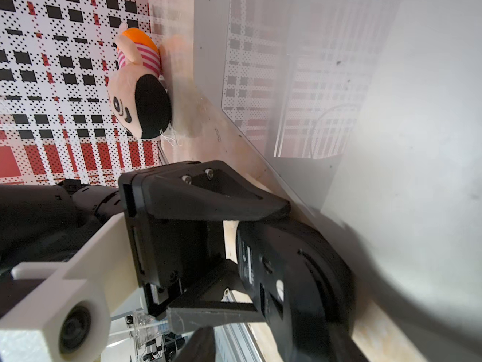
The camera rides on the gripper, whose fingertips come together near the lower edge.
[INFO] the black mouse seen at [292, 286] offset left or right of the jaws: Right by 0.010 m
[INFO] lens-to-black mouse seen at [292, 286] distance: 0.105 m
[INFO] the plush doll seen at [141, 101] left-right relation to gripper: Left
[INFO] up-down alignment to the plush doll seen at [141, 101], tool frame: Up by 0.052 m
